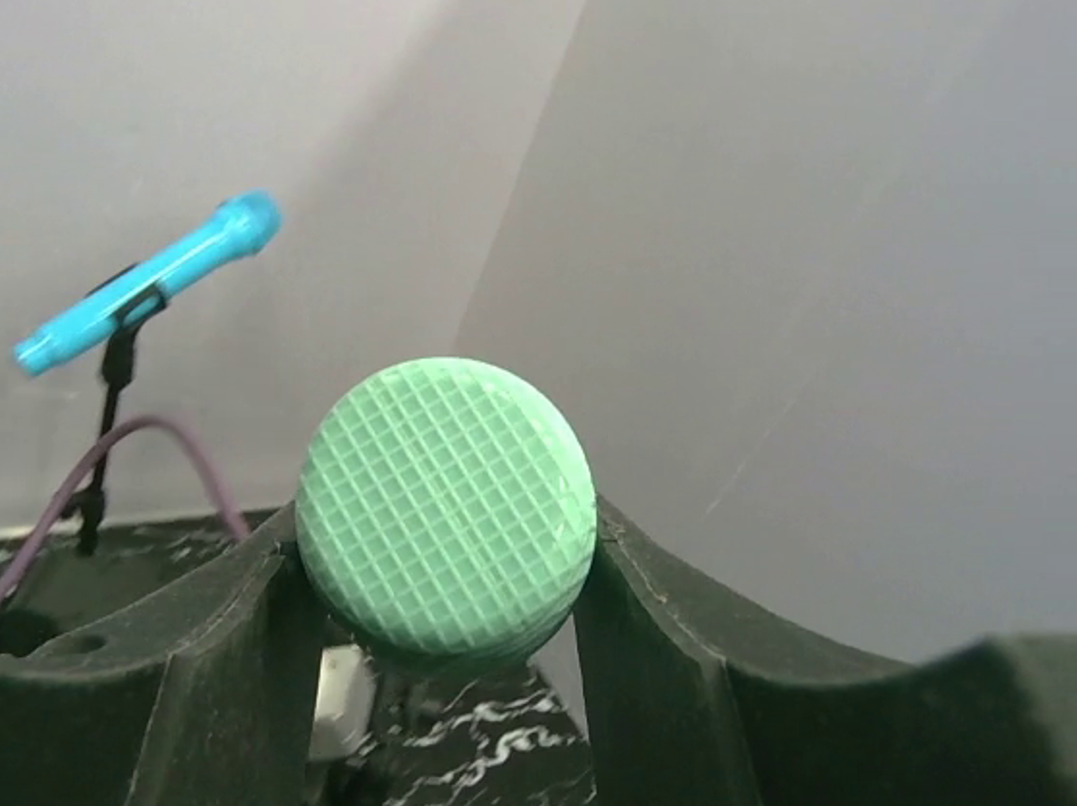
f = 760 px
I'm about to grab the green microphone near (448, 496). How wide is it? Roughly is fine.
Approx. 4 cm
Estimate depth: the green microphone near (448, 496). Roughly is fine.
Approx. 10 cm
